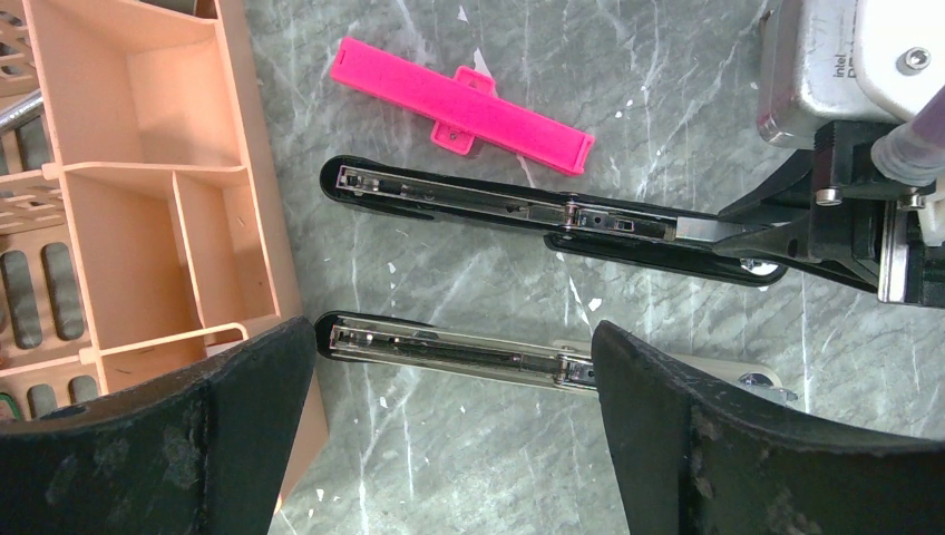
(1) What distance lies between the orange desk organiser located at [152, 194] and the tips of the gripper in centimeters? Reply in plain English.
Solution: Estimated at 20.6 cm.
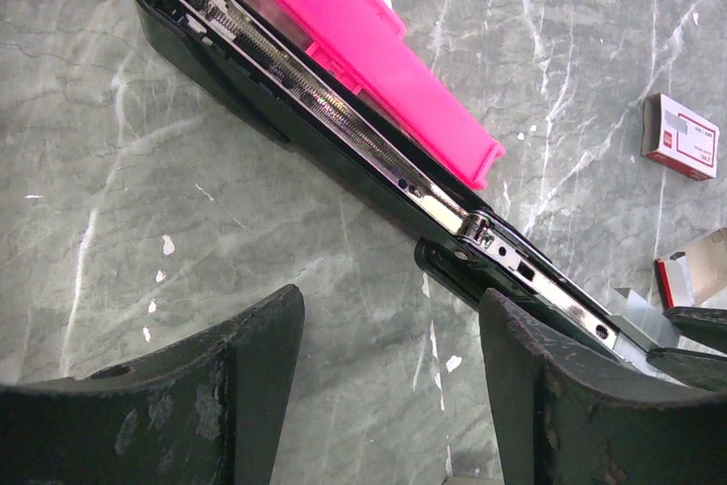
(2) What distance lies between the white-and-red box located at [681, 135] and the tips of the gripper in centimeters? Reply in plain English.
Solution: Estimated at 24.4 cm.
